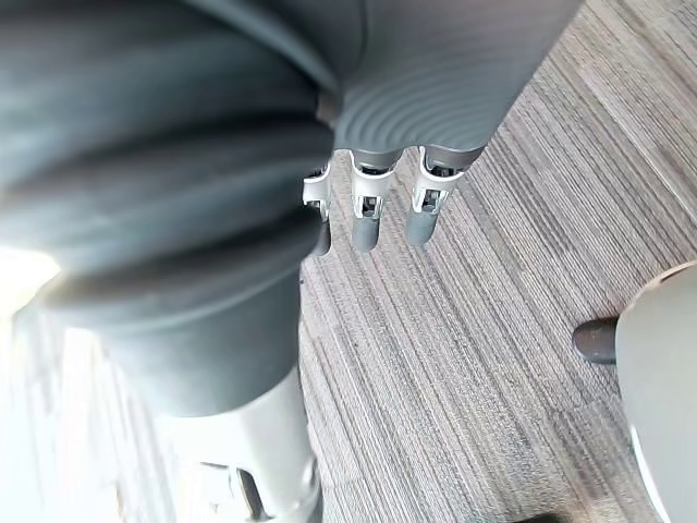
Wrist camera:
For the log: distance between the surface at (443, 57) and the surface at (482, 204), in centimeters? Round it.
I'd say 52 cm.
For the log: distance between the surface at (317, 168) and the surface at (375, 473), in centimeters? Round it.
I'd say 62 cm.
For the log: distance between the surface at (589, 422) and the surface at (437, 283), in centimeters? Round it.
I'd say 28 cm.
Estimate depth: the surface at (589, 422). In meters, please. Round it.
Roughly 0.46 m from the viewpoint.
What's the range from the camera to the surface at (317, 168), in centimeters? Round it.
It's 7 cm away.
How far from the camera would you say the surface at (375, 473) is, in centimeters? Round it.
57 cm from the camera.
